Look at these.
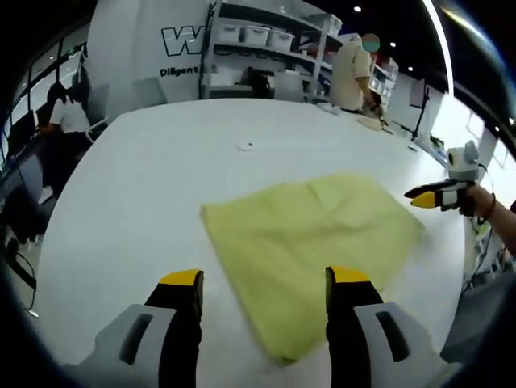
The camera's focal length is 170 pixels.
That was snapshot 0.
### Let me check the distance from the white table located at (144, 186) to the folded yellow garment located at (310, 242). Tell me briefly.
~24.6 centimetres

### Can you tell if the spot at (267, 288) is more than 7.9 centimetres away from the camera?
Yep

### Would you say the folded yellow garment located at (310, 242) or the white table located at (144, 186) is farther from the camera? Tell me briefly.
Probably the white table.

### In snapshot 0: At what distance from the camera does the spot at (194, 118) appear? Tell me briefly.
42.9 centimetres from the camera.

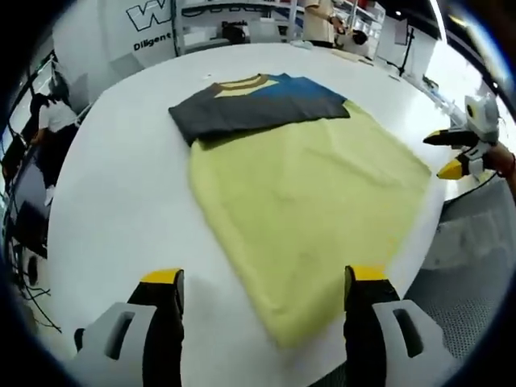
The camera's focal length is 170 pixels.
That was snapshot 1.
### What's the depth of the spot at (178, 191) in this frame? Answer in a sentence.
The spot at (178, 191) sits about 17.4 centimetres away.

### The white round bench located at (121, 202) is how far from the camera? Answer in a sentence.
It's roughly 16.2 centimetres from the lens.

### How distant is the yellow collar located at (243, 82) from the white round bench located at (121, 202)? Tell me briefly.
About 33.5 centimetres.

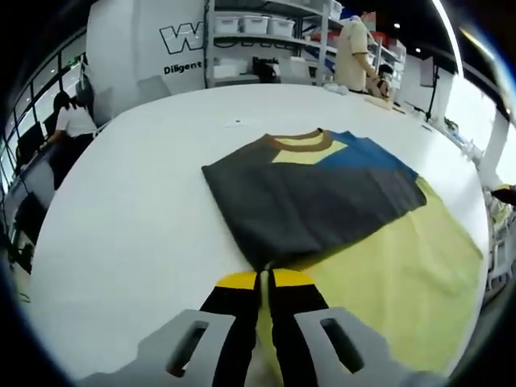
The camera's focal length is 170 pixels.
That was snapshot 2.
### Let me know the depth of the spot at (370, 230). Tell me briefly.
14.7 centimetres from the camera.

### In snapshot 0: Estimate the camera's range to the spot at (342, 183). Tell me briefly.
27.4 centimetres, roughly.

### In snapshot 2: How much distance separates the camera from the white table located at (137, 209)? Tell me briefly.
Roughly 16.0 centimetres.

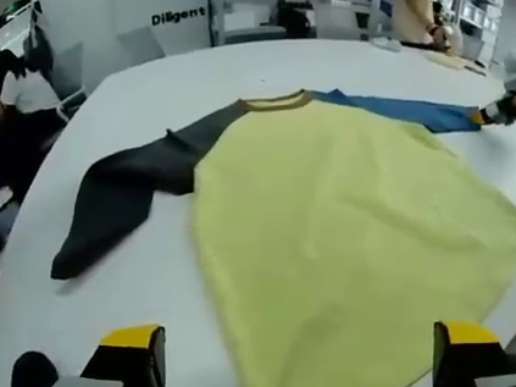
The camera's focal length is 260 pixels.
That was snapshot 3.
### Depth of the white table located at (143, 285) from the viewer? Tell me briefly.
Somewhere near 19.0 centimetres.

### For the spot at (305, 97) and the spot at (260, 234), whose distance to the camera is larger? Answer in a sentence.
That's the spot at (305, 97).

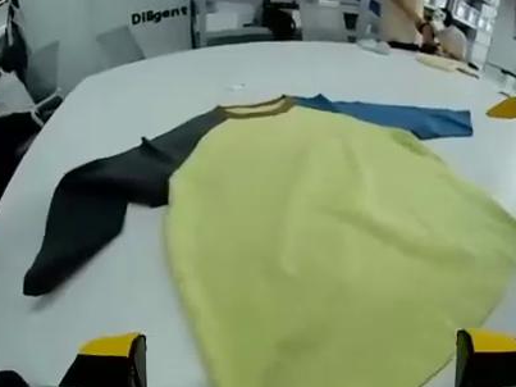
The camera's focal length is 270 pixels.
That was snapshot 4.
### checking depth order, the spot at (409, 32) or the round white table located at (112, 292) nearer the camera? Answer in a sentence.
The round white table located at (112, 292) is closer to the camera.

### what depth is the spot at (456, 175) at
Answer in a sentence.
It's roughly 29.6 centimetres from the lens.

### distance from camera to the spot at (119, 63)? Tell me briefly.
Around 156.8 centimetres.

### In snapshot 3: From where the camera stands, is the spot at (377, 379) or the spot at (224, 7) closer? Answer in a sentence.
It's the spot at (377, 379).

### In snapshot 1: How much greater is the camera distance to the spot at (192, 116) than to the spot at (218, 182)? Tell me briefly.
6.3 centimetres.

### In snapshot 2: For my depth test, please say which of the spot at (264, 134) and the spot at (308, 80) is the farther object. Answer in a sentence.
The farther one is the spot at (308, 80).

